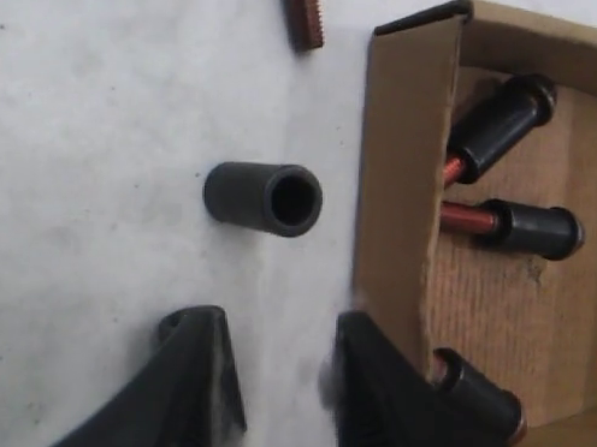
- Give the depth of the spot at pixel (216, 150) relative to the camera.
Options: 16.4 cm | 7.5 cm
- 16.4 cm
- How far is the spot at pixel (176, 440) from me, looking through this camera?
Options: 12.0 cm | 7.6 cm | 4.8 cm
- 7.6 cm
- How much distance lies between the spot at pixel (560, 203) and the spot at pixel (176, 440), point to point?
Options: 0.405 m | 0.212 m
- 0.212 m
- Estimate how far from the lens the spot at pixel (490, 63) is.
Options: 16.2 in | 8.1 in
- 8.1 in
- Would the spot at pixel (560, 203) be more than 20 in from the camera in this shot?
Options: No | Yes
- No
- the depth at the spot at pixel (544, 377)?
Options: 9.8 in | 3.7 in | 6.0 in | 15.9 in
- 9.8 in
